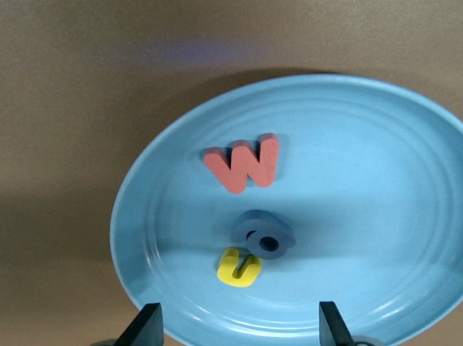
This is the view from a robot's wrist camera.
Prompt: How much up-down offset separates the light blue plate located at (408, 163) from the TCP's approach line in the tool frame?
Response: 3.0 inches up

Prompt: In the camera on the hand, the dark blue letter located at (261, 235) is how much up or down from the gripper center line?
Response: 1.5 inches up

Prompt: Which way should I jog the tool to line it up with the dark blue letter located at (261, 235), left or right?
Response: right

Prompt: Tell me the horizontal and vertical moves to align the end effector with the yellow letter located at (236, 279).
Response: 0.2 inches left; 0.3 inches up

Prompt: how far do the fingers have to go forward to get to the dark blue letter located at (261, 235)
Response: 0.5 inches

